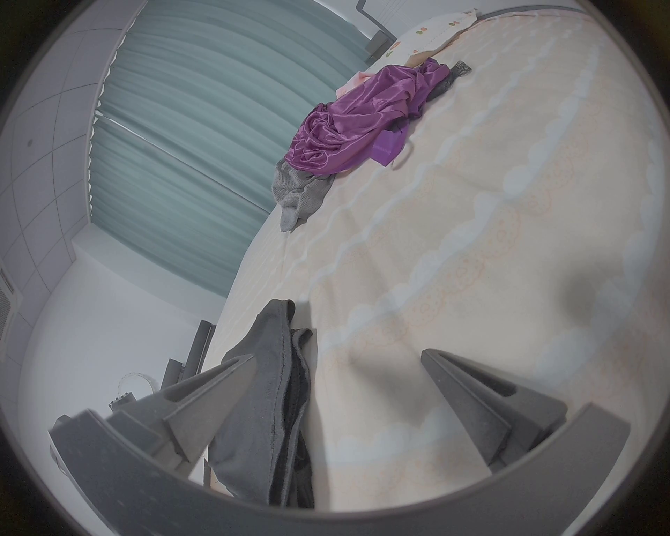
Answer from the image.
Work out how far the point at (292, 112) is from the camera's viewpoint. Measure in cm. 109.6 centimetres
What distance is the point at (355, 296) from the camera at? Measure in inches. 5.4 inches
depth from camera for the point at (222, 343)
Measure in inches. 21.8 inches
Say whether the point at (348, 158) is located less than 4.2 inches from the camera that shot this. nope
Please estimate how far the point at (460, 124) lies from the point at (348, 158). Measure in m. 0.166 metres
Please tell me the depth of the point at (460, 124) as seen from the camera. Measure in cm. 11.7 centimetres
